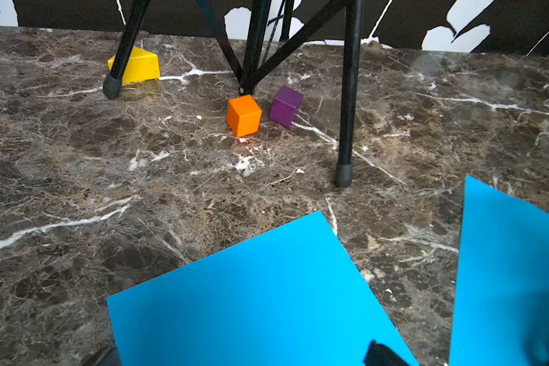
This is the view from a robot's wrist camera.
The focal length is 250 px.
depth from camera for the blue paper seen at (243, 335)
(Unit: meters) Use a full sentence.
From the look of it, the blue paper seen at (243, 335) is 0.195 metres from the camera.

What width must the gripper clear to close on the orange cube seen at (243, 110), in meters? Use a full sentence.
A grasp on the orange cube seen at (243, 110) requires a jaw opening of about 0.043 metres.

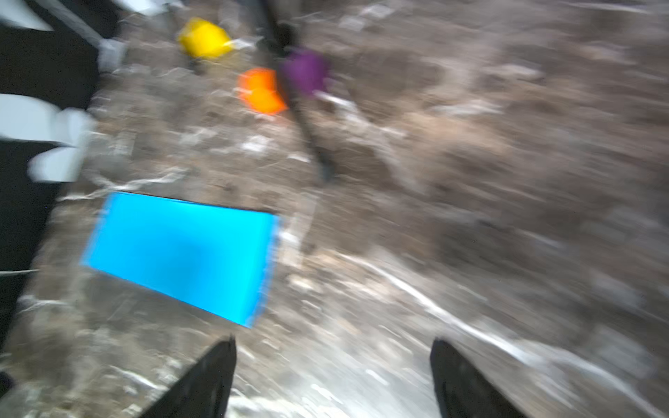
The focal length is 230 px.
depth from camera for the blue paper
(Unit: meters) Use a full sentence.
From the look of it, the blue paper is 0.274 metres from the camera.

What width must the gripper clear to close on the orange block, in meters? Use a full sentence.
A grasp on the orange block requires a jaw opening of about 0.043 metres.

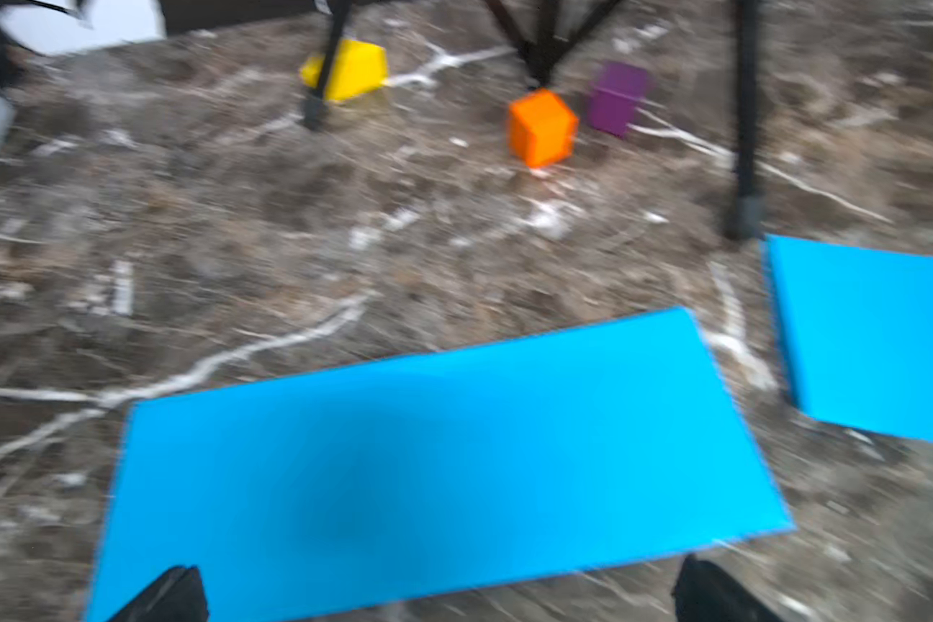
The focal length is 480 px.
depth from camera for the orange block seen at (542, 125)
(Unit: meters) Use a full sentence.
From the look of it, the orange block seen at (542, 125) is 0.300 metres from the camera.

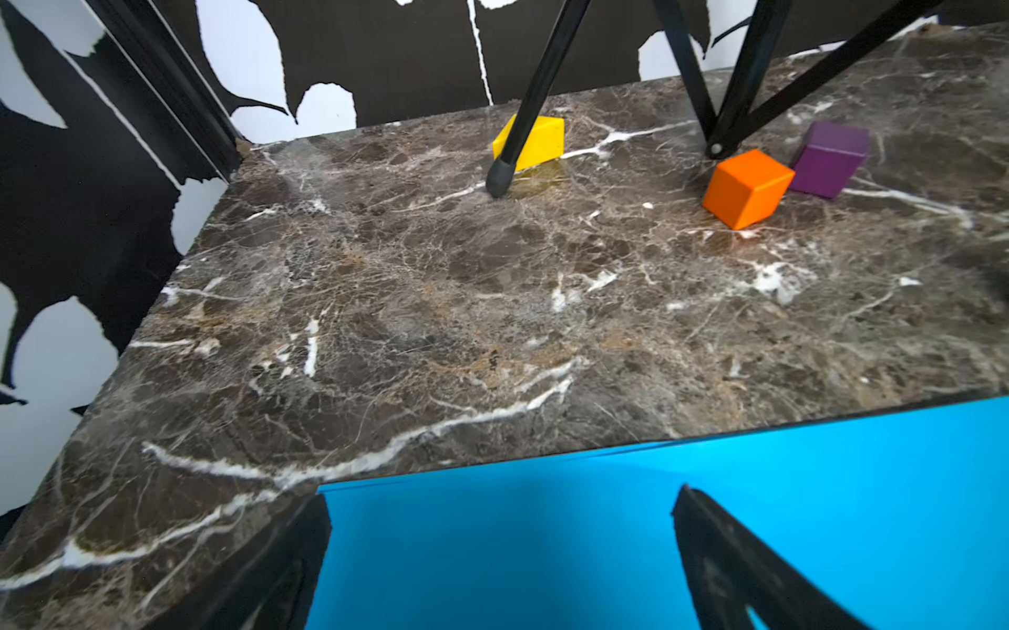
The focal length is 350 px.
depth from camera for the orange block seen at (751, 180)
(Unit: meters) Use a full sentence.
From the look of it, the orange block seen at (751, 180) is 0.204 metres from the camera.

